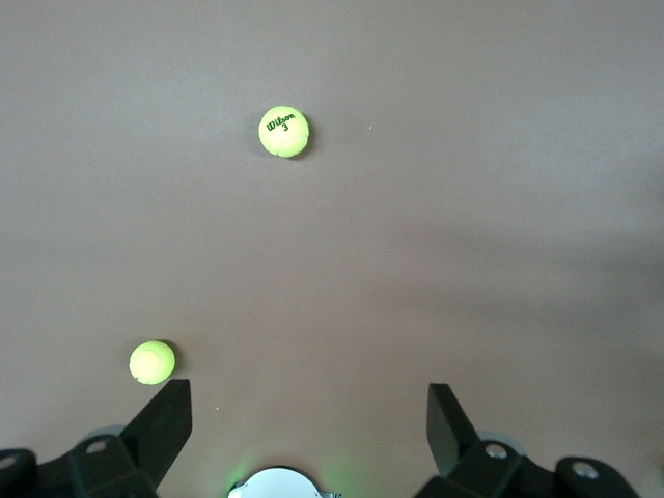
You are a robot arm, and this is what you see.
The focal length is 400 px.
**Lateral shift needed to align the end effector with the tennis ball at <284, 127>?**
Should be 58 mm left.

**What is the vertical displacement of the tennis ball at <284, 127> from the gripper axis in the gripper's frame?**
Offset is 198 mm up.

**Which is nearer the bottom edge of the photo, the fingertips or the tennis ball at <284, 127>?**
The fingertips are nearer the bottom of the photo than the tennis ball at <284, 127>.

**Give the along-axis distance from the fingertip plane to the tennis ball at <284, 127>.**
392 mm in the pointing direction.

